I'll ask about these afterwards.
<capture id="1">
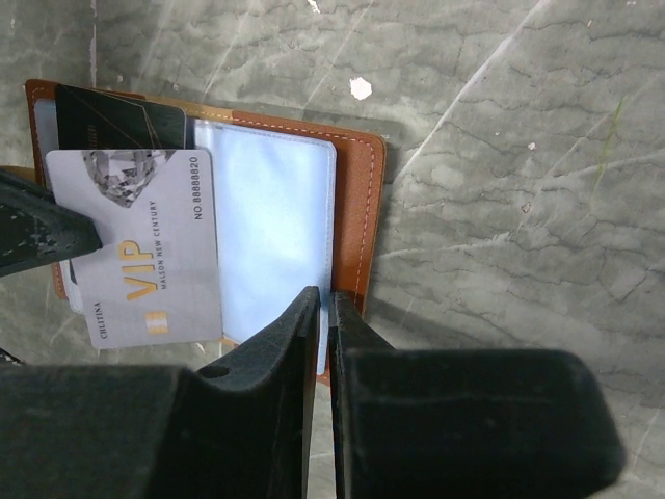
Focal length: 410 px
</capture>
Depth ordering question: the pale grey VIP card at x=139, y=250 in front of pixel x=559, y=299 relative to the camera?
no
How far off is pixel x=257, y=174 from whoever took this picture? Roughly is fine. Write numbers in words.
one hundred forty-seven millimetres
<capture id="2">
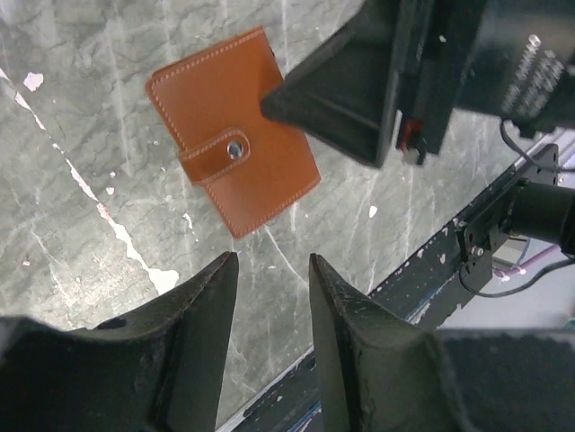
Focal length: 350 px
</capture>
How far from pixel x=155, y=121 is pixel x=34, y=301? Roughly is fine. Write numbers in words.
one hundred fifteen millimetres
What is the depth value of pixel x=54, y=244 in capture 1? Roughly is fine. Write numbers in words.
one hundred forty-four millimetres
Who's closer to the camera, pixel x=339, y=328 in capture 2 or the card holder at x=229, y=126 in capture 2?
pixel x=339, y=328 in capture 2
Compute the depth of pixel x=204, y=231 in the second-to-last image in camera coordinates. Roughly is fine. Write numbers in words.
one hundred sixty-five millimetres
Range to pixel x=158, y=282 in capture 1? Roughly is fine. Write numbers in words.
one hundred sixty-eight millimetres
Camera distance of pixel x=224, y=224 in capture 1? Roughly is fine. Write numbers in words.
one hundred sixty-two millimetres
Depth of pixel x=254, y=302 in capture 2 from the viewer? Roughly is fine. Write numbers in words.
two hundred fifty-nine millimetres
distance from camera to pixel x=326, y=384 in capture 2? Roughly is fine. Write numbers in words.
eighty-seven millimetres
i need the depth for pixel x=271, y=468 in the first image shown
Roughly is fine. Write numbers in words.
sixty-four millimetres
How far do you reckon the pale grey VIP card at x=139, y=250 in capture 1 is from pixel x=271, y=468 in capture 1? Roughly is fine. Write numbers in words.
one hundred twenty-three millimetres
